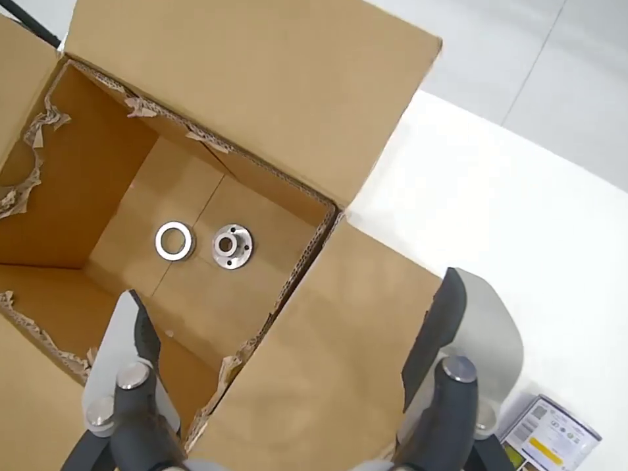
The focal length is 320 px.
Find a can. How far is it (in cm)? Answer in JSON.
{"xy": [536, 448], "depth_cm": 29.4}
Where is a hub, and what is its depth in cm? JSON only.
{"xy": [232, 248], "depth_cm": 40.3}
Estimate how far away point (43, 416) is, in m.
0.252
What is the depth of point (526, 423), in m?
0.312
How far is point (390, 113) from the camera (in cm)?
21.6
